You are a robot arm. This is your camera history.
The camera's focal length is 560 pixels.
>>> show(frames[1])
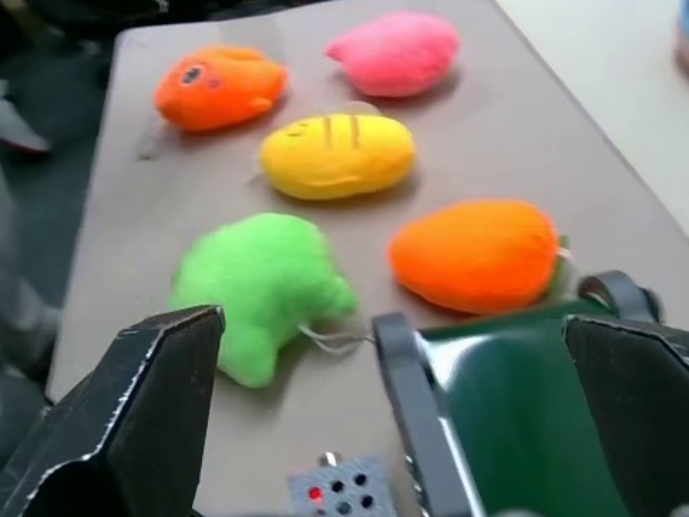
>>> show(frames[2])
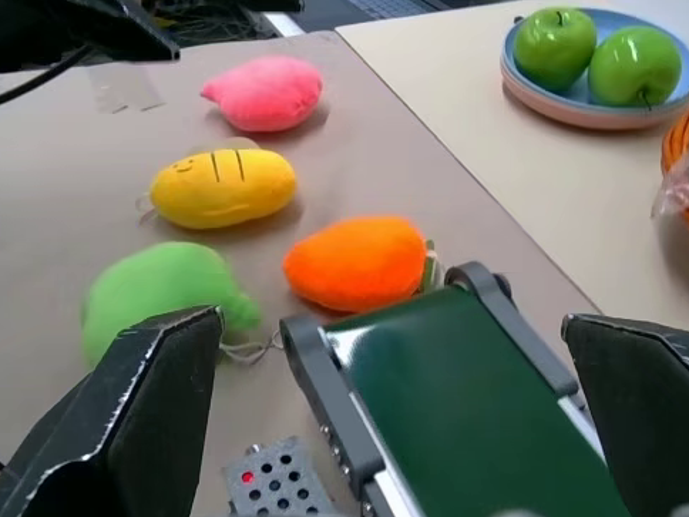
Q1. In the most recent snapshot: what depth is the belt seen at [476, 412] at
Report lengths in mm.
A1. I'd estimate 238mm.

